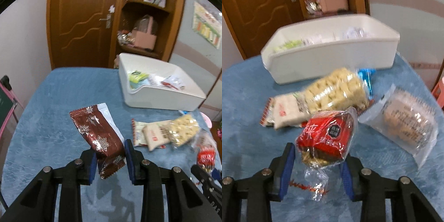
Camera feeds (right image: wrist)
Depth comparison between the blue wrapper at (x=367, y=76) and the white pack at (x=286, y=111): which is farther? The blue wrapper
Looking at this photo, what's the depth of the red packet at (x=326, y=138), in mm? Around 107 millimetres
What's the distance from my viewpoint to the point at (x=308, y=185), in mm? Around 154 millimetres
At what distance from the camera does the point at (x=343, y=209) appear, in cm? Around 13.2 centimetres
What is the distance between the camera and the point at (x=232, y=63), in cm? Around 108.3 centimetres
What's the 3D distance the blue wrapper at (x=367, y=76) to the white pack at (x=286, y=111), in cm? Around 16.3 centimetres
